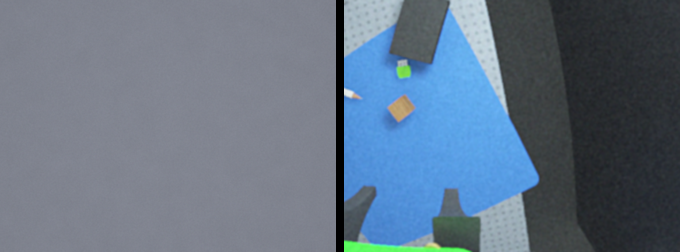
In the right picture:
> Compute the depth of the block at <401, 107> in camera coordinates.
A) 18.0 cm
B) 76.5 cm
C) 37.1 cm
C) 37.1 cm
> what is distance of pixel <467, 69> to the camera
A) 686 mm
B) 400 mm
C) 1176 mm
B) 400 mm
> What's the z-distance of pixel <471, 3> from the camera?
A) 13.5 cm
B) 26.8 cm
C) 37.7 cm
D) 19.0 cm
C) 37.7 cm
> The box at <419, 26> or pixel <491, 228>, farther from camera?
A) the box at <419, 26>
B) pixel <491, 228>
B) pixel <491, 228>
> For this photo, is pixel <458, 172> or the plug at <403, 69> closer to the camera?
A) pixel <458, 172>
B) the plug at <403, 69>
B) the plug at <403, 69>
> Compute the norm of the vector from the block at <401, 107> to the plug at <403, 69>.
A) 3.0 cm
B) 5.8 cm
B) 5.8 cm
